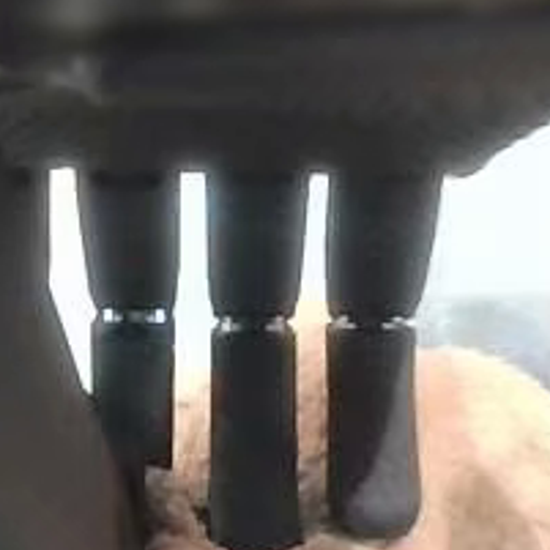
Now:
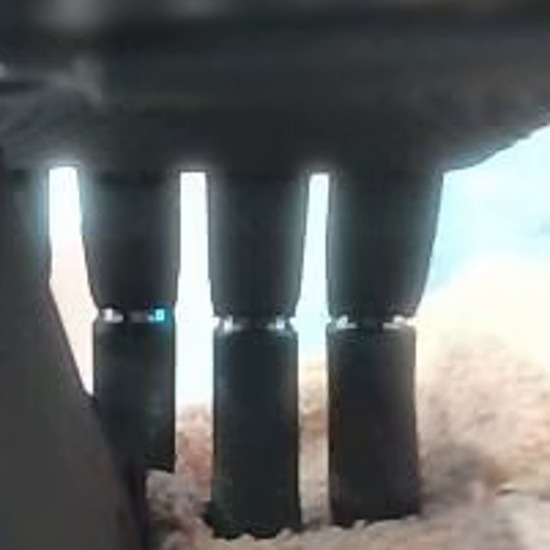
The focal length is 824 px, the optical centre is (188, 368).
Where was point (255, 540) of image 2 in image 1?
moved
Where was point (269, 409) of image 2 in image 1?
moved
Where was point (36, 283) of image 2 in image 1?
on the gripper
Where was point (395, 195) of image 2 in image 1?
on the gripper
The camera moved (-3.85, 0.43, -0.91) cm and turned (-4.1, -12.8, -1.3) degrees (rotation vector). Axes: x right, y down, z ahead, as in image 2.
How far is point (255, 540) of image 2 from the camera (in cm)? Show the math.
Match in image 1: it moved, so can't triangulate
Depth ≈ 10.6 cm
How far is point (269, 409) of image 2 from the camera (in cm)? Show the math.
Match in image 1: it moved, so can't triangulate
Depth ≈ 11.2 cm
